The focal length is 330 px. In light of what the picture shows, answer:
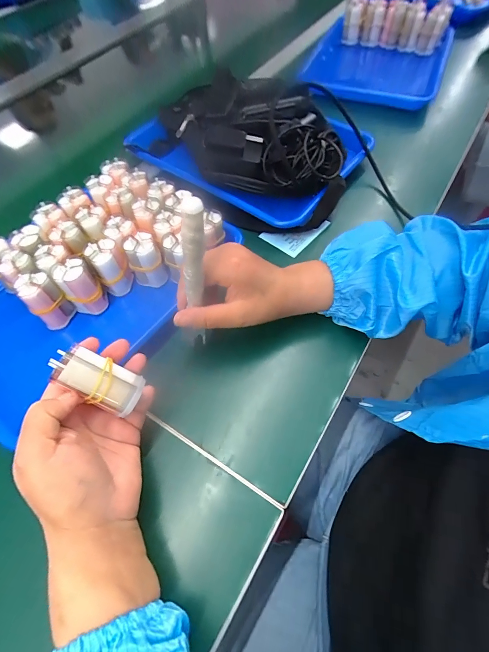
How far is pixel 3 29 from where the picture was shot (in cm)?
117.6

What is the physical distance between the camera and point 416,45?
66.9cm

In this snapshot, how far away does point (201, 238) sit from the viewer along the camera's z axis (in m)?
0.25

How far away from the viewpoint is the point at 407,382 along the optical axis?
1.08m

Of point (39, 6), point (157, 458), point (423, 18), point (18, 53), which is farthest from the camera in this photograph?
point (18, 53)

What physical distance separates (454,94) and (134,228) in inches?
33.19

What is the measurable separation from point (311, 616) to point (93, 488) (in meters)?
0.29

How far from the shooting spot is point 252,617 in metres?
0.37

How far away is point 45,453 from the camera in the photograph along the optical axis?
8.46 inches

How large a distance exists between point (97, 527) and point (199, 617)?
132mm

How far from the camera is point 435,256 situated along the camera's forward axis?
33.5 centimetres

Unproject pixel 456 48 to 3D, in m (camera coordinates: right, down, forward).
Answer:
(0.457, -0.597, 0.702)

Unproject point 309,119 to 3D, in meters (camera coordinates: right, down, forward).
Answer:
(0.098, -0.311, 0.492)

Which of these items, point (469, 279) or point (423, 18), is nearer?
point (469, 279)

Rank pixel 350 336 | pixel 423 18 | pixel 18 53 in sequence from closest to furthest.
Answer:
pixel 350 336 → pixel 423 18 → pixel 18 53

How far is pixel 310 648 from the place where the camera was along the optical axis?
331 mm

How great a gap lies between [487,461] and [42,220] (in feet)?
1.58

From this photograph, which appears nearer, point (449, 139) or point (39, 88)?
point (449, 139)

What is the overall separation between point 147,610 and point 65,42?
1.77m

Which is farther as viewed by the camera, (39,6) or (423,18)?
(39,6)

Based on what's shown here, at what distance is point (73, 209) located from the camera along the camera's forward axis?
39.7 cm

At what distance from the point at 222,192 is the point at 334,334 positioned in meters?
0.25

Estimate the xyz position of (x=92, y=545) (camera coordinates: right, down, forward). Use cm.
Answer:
(-10.0, 14.4, 21.4)
